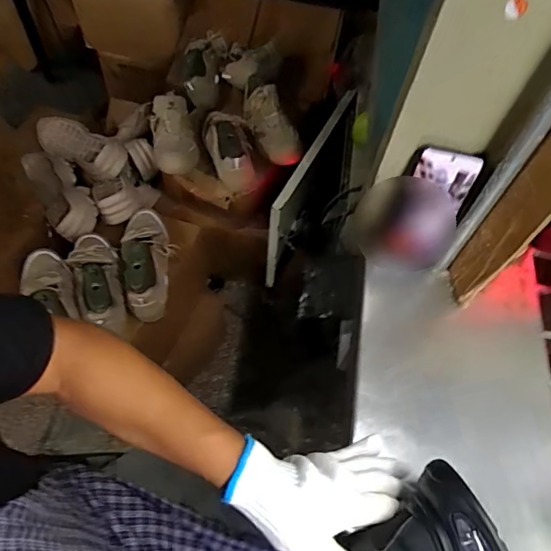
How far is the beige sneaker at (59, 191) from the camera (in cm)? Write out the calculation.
Edge pixels: (32, 153), (74, 241)
True size across the view ≈ 22.8 cm
Size in the image = sqrt((74 - 32)^2 + (241 - 153)^2) = 98 px
Focal length ≈ 460 px
Depth = focal length * true size / size in the image = 460 * 22.8 / 98 = 107.0 cm
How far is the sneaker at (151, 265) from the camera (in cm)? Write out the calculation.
Edge pixels: (152, 210), (138, 319)
True size across the view ≈ 22.7 cm
Size in the image = sqrt((152 - 138)^2 + (319 - 210)^2) = 110 px
Depth = focal length * true size / size in the image = 460 * 22.7 / 110 = 94.9 cm
